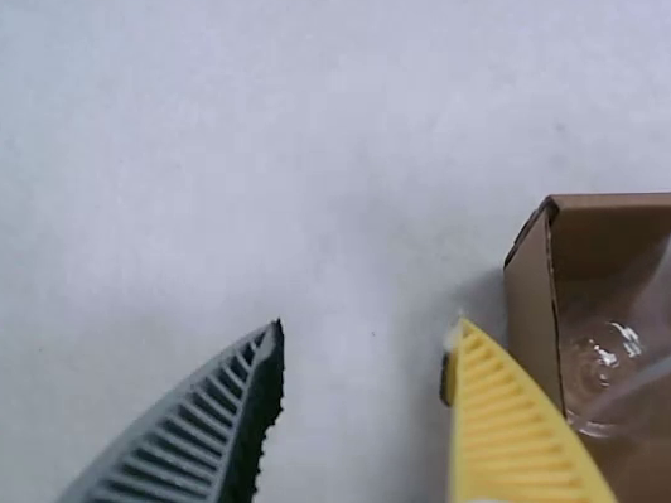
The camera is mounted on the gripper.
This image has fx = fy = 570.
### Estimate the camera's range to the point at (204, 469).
9.0 centimetres

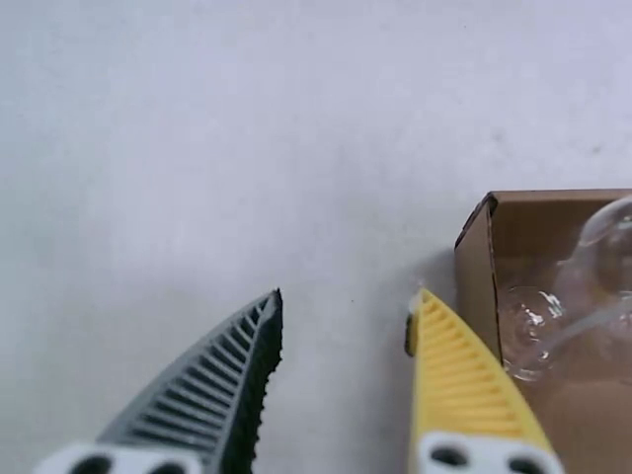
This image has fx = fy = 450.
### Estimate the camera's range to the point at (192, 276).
20.2 centimetres

